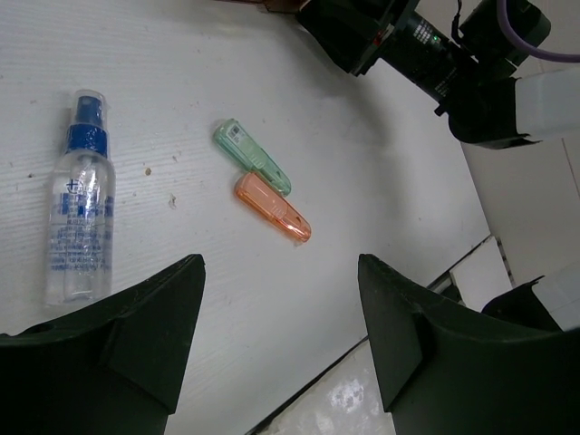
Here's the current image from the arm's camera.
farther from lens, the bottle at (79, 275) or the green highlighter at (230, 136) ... The green highlighter
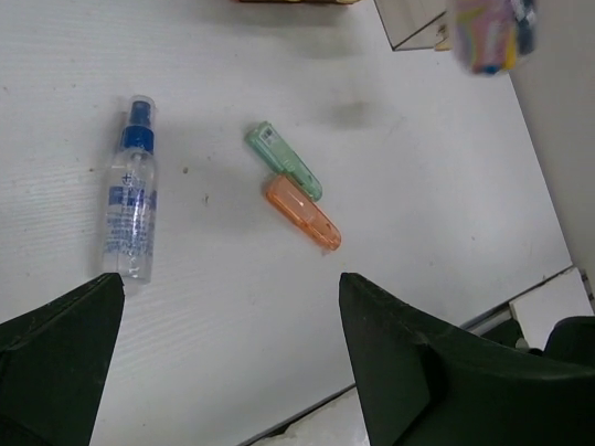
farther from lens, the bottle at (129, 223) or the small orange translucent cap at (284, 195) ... The small orange translucent cap
